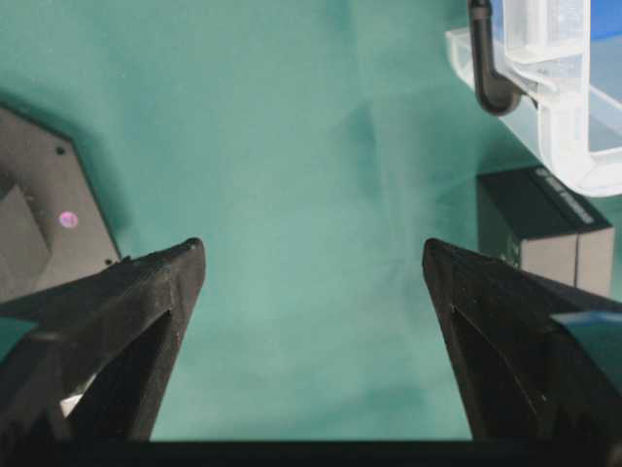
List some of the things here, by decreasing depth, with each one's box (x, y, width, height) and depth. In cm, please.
black box: [477, 166, 137, 130]; 35.5 cm
clear plastic container: [447, 0, 175, 197]; 21.4 cm

